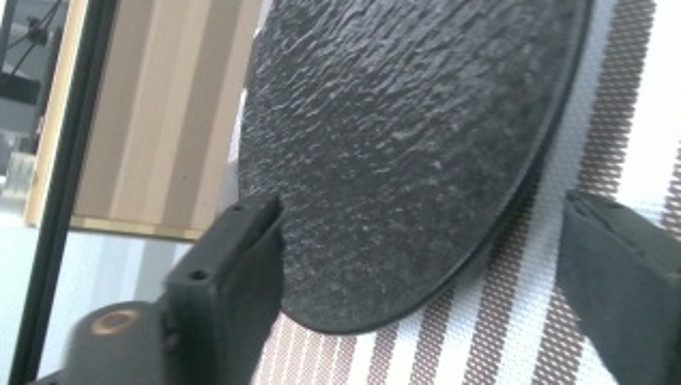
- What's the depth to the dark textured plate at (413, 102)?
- roughly 17.1 cm
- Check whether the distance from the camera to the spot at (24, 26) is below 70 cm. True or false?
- false
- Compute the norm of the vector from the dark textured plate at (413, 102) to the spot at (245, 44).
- roughly 121.9 cm
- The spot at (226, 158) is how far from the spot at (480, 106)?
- roughly 122.4 cm
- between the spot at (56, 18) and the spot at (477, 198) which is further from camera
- the spot at (56, 18)
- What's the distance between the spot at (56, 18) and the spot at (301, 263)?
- roughly 174.8 cm
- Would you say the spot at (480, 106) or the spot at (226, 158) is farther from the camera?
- the spot at (226, 158)
